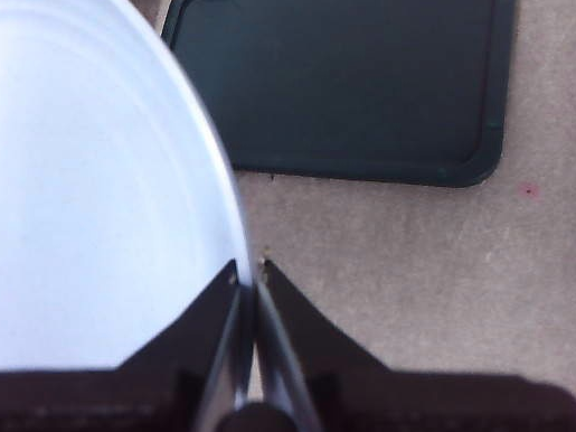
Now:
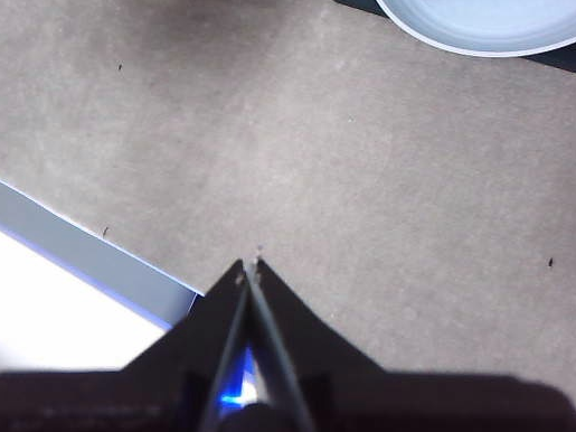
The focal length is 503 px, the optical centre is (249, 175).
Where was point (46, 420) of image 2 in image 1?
on the gripper
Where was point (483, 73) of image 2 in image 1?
[303, 204]
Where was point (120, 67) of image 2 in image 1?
out of view
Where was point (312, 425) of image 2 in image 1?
on the gripper
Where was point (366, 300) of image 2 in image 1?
out of view
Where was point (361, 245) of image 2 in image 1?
hidden
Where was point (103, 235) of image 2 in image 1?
out of view
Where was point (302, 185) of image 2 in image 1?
hidden
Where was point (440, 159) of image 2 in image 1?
hidden
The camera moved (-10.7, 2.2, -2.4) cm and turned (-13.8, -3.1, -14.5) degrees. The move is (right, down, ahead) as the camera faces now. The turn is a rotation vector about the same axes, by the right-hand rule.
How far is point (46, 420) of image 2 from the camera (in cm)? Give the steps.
Same point in image 1: it moves with the camera, so can't triangulate
Estimated depth ≈ 5.3 cm
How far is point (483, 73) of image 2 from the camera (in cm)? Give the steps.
Same point in image 1: (303, 204)
Lens distortion: small
With the camera's turn undone = (303, 204) rotated by (13.8, 3.1, 14.5) degrees = (338, 99)
Shift in x = 338 - 483 = -145 px
Pixels from centre = 338 - 249 = 89 px
Depth = (focal length · move right - pixels from centre · move ahead) / shift = (503 · (-10.7) - 89 · (-2.4)) / (-145) = (-5382.1 - (-213.6)) / (-145) = -5168.5 / (-145) = 35.6 cm
